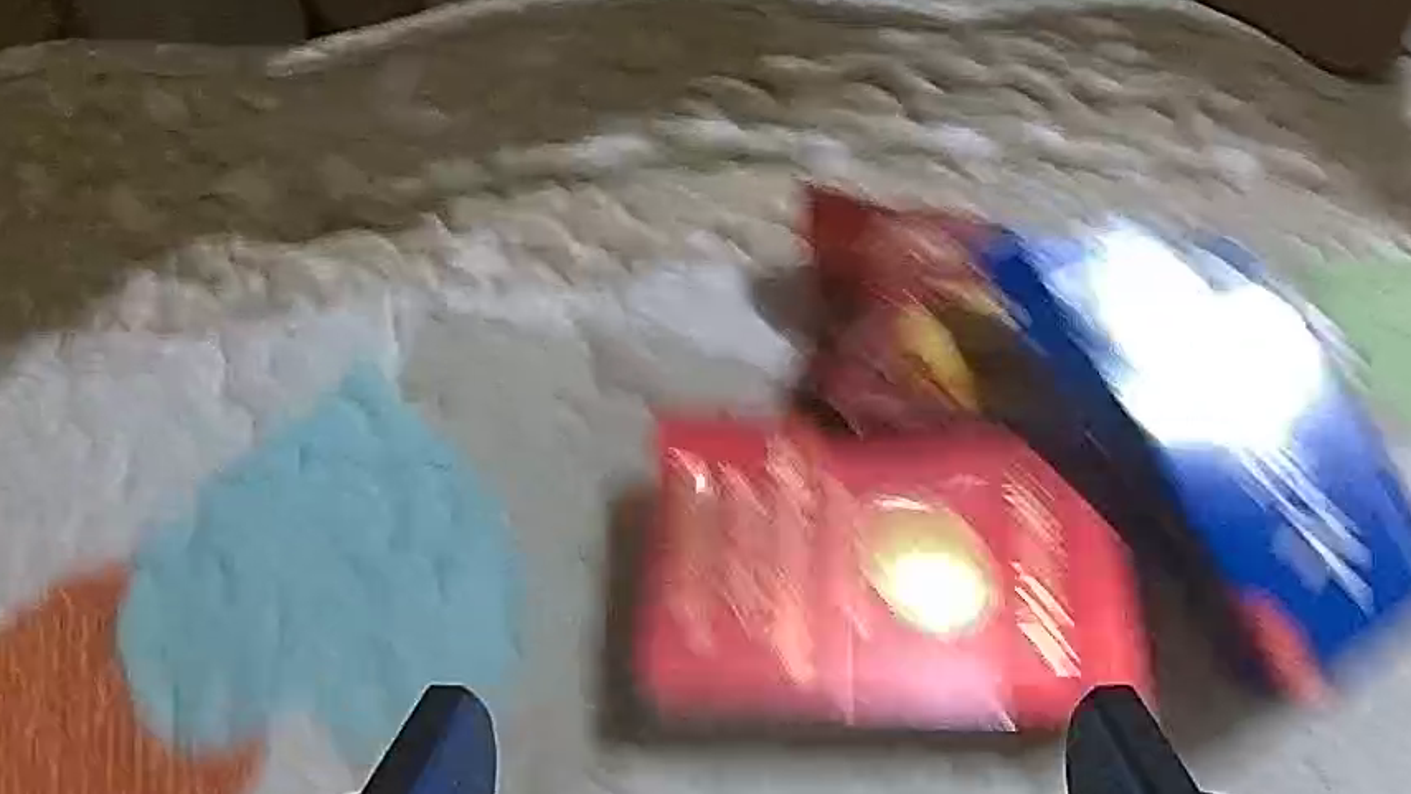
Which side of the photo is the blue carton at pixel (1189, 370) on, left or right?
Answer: right
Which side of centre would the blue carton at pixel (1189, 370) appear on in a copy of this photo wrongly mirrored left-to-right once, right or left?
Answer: left
